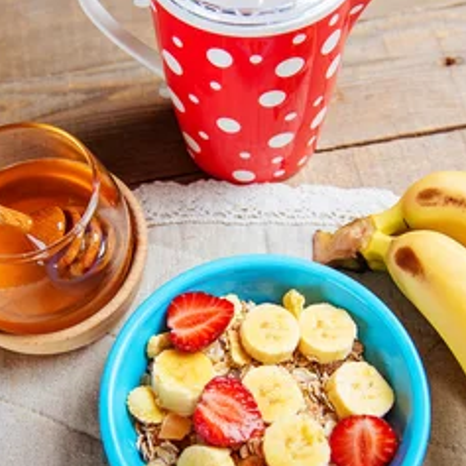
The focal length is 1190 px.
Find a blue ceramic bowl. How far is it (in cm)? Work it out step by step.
Pixel: (266, 290)
Edge pixels: (101, 423), (427, 388)
Size in the image = √((427 - 101)² + (423 - 388)²) = 328 px
Actual size ≈ 14.9 cm
Depth = focal length × actual size / size in the image = 1190 × 14.9 / 328 = 54.1 cm
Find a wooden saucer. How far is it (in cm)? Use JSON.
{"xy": [77, 329], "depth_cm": 57.0}
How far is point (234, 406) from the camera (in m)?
0.532
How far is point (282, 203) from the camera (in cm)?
63.0
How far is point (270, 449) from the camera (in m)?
0.530
